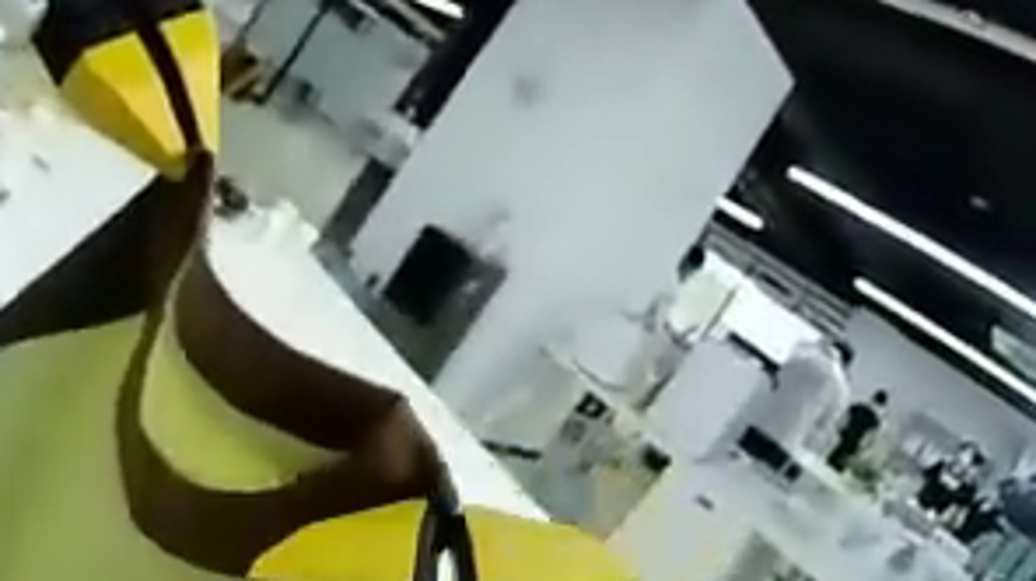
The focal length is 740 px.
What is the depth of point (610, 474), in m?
4.294
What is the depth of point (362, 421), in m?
0.148
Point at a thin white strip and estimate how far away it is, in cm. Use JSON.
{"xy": [950, 260], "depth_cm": 422.9}
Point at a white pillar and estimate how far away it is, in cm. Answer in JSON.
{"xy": [579, 162], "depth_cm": 319.8}
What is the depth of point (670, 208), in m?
3.503
